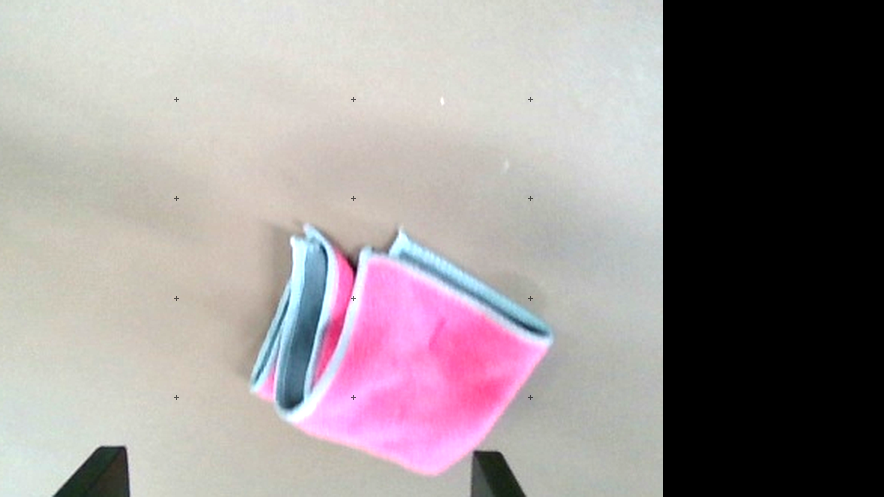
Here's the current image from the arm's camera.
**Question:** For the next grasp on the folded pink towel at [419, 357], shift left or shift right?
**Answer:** right

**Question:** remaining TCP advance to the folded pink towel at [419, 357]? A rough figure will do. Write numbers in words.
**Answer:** seventeen centimetres

